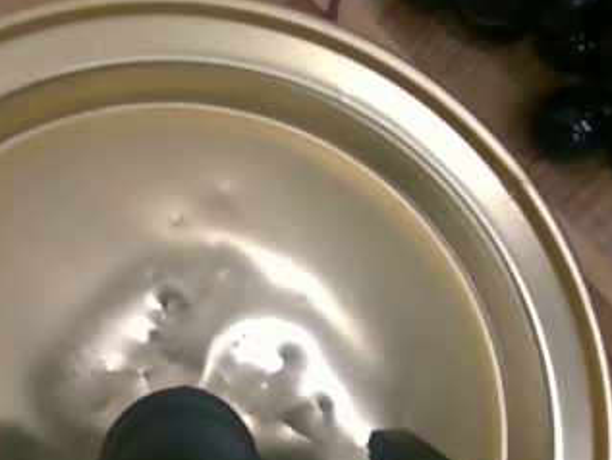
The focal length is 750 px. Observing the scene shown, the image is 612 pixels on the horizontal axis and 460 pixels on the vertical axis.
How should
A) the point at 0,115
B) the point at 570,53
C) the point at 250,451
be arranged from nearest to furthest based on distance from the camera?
the point at 250,451, the point at 0,115, the point at 570,53

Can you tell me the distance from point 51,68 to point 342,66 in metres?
0.054

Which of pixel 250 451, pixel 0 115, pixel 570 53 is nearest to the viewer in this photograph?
pixel 250 451

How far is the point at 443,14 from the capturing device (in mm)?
227

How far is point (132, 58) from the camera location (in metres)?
0.139

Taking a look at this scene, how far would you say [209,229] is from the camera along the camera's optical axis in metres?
0.141

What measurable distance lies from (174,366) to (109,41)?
60 mm

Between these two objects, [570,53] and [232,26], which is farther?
[570,53]

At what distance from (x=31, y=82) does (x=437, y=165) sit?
0.078 metres

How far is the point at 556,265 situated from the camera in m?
0.154

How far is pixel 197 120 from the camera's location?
0.147m

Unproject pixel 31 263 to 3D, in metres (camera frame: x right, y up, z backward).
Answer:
(-0.050, -0.006, -0.134)

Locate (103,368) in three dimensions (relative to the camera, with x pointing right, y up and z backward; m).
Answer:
(-0.036, -0.025, -0.131)

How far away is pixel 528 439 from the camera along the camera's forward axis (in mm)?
151

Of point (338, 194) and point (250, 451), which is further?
point (338, 194)

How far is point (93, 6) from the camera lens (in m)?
0.136

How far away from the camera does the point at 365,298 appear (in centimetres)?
14.5

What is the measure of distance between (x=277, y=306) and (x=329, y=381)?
1.7 cm

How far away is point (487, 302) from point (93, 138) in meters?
0.084

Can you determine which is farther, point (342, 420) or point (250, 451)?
point (342, 420)

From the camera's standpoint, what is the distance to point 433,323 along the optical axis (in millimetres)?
149

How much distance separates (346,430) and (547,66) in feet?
0.454

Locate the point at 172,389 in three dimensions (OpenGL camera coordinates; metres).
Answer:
(-0.023, -0.028, -0.129)
